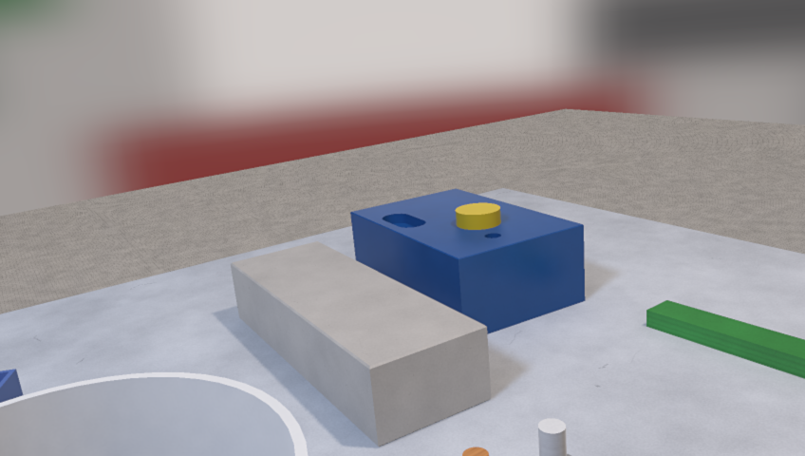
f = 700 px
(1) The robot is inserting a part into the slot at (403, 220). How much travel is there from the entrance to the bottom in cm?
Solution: 0.7 cm
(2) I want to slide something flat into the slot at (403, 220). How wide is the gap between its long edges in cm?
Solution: 1.8 cm
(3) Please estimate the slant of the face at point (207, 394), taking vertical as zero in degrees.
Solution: 0°
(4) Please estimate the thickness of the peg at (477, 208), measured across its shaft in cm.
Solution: 2.7 cm
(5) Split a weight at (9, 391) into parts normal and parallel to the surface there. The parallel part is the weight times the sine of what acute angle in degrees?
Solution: 90°
